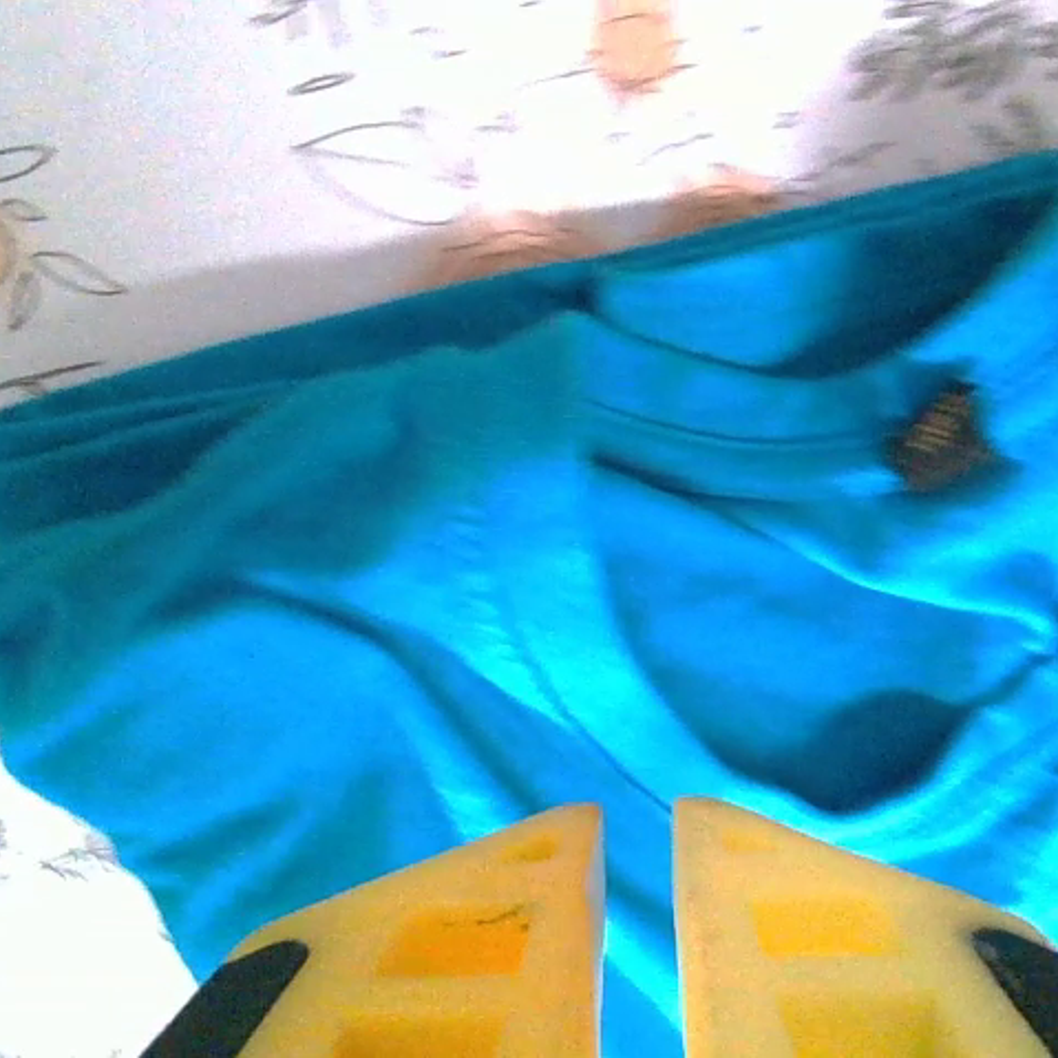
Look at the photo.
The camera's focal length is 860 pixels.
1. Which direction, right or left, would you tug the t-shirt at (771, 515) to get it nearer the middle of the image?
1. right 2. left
2.
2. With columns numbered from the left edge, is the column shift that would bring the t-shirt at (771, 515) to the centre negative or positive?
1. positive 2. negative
2.
